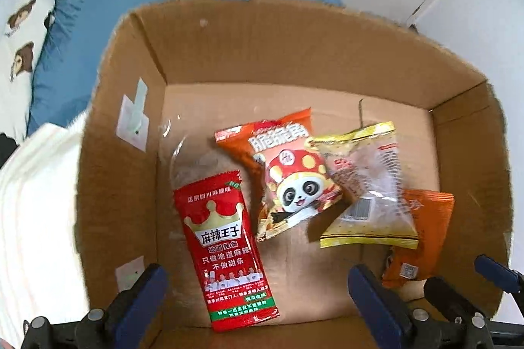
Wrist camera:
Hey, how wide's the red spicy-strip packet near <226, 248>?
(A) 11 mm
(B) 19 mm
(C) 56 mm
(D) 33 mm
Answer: (C)
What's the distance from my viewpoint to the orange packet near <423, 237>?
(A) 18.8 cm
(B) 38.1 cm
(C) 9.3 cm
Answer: (A)
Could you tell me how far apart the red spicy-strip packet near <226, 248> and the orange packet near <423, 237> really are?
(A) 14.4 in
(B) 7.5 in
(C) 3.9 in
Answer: (B)
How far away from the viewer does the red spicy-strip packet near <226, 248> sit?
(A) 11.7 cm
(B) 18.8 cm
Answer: (B)
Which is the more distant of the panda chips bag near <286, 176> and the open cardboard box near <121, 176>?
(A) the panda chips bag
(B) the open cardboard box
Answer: (A)
